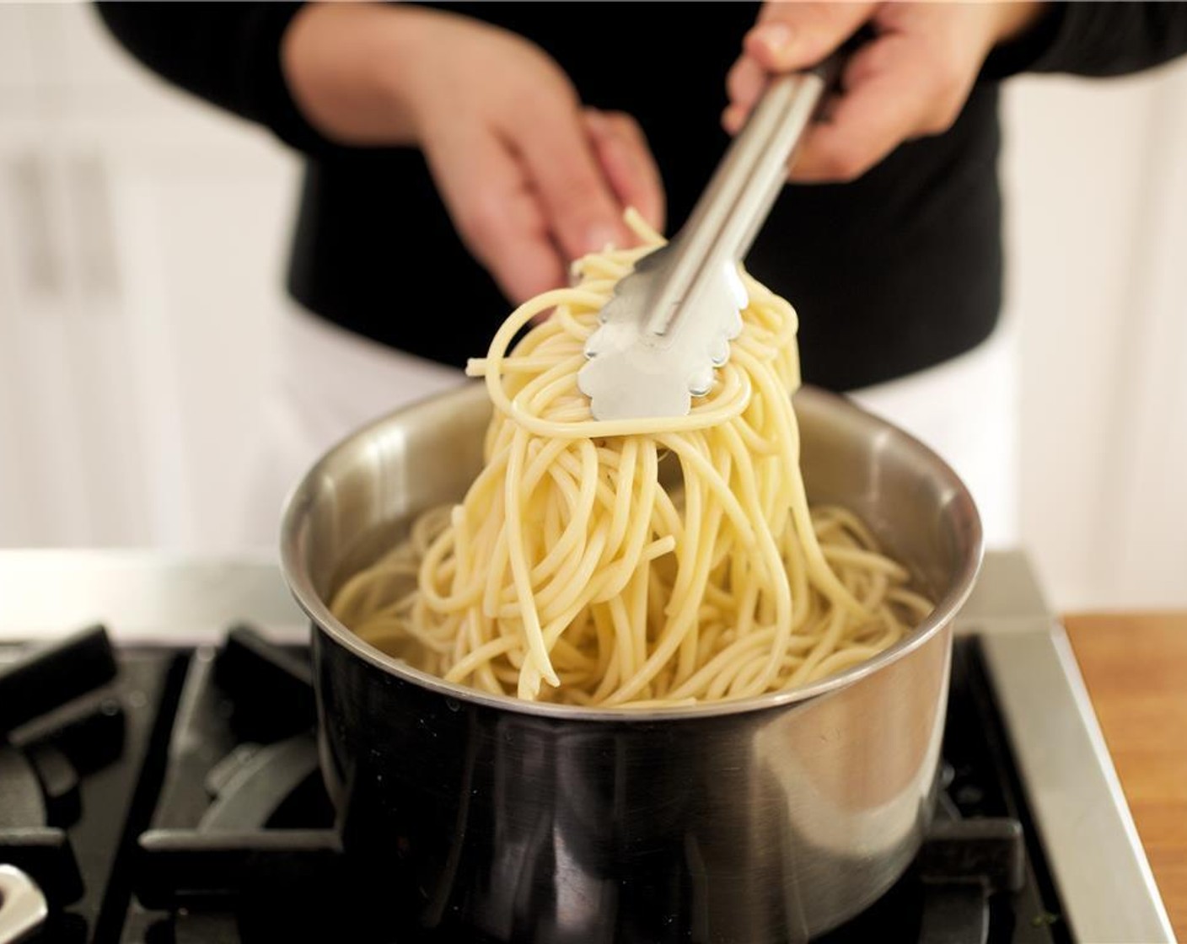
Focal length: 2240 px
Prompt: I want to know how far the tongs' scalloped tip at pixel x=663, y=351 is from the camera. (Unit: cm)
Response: approx. 65.8 centimeters

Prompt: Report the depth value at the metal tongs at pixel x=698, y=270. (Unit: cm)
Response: approx. 67.0 centimeters

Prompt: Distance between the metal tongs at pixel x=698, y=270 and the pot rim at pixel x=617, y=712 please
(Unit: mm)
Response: approx. 155 millimeters

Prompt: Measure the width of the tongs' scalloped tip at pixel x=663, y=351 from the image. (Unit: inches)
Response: approx. 1.6 inches

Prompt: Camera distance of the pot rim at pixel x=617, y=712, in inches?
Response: approx. 22.7 inches

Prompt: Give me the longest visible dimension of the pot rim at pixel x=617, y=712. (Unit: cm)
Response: approx. 18.1 centimeters

